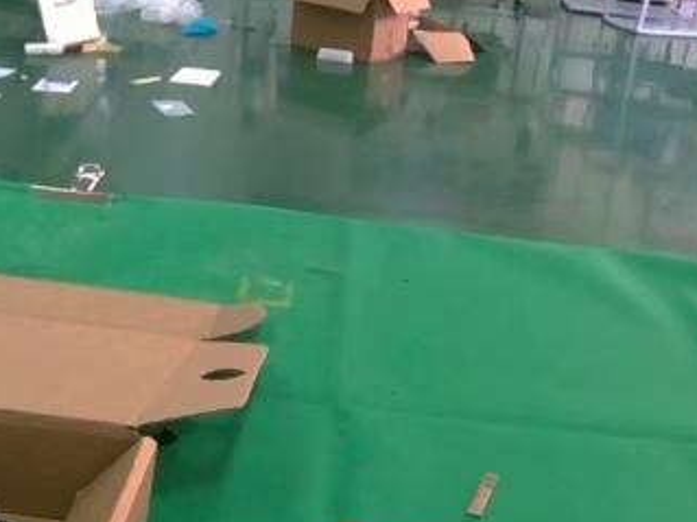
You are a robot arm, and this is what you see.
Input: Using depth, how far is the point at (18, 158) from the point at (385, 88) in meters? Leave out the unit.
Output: 1.67
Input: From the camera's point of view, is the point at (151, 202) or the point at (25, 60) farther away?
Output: point at (25, 60)
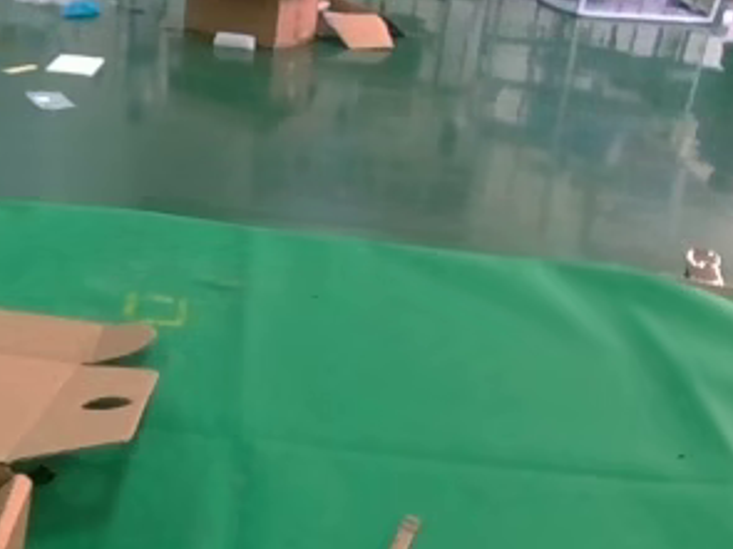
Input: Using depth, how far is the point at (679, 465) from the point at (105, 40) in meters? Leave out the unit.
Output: 3.78
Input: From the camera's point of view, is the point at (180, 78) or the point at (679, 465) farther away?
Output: point at (180, 78)
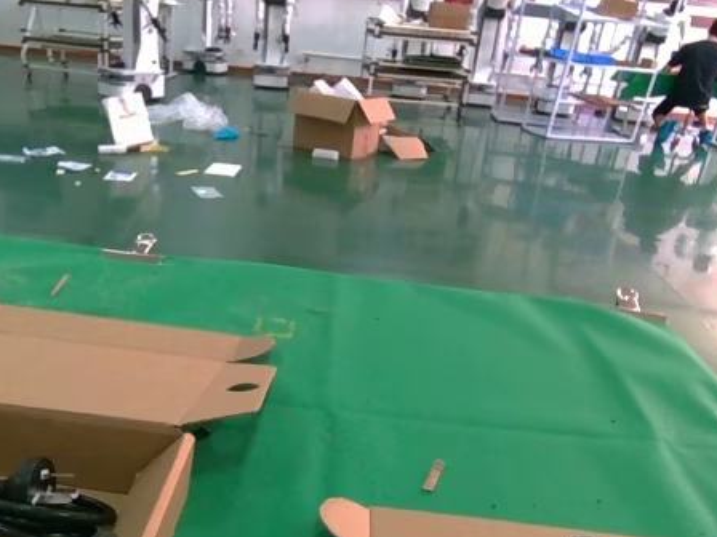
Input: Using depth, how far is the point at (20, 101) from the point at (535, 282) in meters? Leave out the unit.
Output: 3.99
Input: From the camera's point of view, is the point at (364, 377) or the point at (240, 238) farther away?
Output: point at (240, 238)
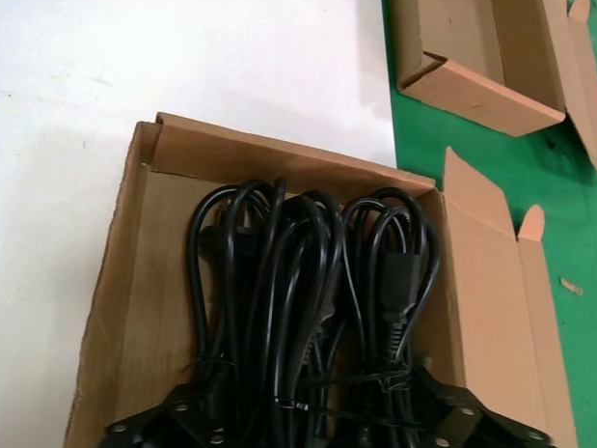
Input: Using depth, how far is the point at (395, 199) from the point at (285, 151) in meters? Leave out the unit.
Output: 0.08
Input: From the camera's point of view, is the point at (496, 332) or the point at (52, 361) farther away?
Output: point at (496, 332)
